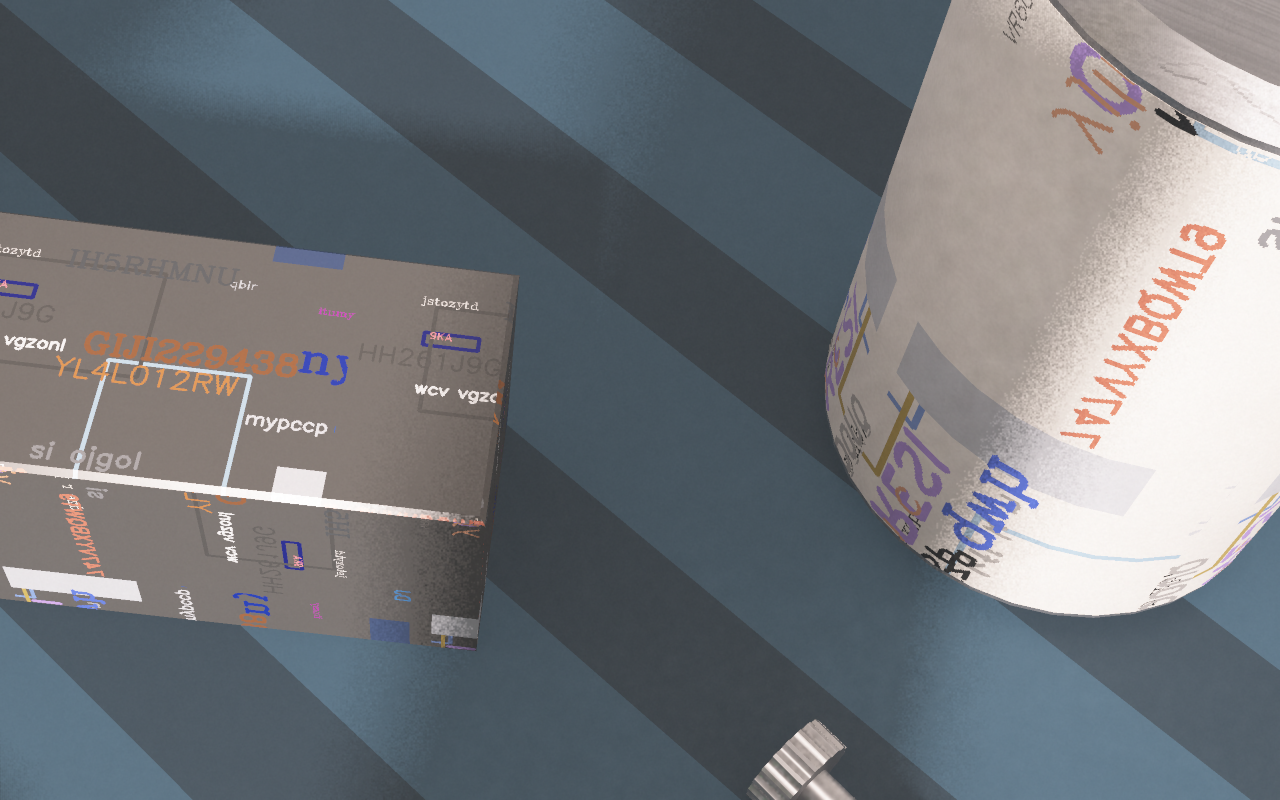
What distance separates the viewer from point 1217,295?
0.623ft

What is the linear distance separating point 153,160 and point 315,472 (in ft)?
0.328

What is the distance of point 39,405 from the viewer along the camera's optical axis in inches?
8.47

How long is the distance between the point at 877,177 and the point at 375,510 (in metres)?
0.132

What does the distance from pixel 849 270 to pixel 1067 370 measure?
87mm

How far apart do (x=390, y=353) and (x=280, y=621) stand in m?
0.045

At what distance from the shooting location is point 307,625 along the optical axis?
242mm

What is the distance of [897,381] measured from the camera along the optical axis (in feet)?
0.786

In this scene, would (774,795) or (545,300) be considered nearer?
(774,795)

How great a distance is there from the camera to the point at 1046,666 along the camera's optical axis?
0.255 m

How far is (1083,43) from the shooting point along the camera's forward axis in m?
0.178

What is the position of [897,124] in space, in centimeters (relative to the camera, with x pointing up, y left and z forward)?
(5.1, -4.8, 31.4)

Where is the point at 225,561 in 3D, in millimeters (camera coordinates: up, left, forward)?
(-22, 56, 227)

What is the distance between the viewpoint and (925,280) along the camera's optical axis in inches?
8.80

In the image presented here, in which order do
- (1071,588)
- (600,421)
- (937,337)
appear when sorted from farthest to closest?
(600,421), (1071,588), (937,337)

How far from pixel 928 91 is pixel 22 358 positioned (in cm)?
12.3

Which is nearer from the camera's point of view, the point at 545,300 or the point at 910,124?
the point at 910,124

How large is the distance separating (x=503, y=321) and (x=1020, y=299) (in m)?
0.070

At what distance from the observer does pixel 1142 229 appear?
0.614ft

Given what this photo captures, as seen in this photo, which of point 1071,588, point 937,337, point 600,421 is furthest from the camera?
point 600,421

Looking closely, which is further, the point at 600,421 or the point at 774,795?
the point at 600,421

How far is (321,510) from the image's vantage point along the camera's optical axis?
0.700 feet

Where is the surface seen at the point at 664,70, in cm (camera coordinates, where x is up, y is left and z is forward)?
(6.2, -0.5, 31.5)
